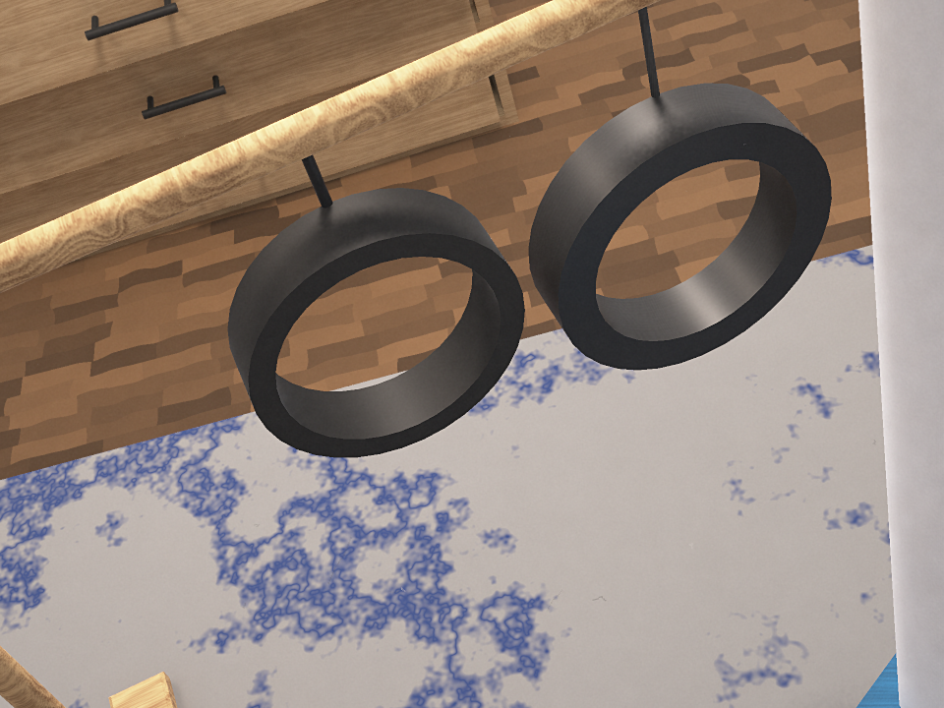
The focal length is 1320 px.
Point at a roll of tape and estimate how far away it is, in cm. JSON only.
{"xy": [340, 255], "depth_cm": 38.5}
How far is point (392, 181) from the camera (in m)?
1.827
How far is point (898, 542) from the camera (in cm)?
30.4
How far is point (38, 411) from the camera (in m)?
1.697
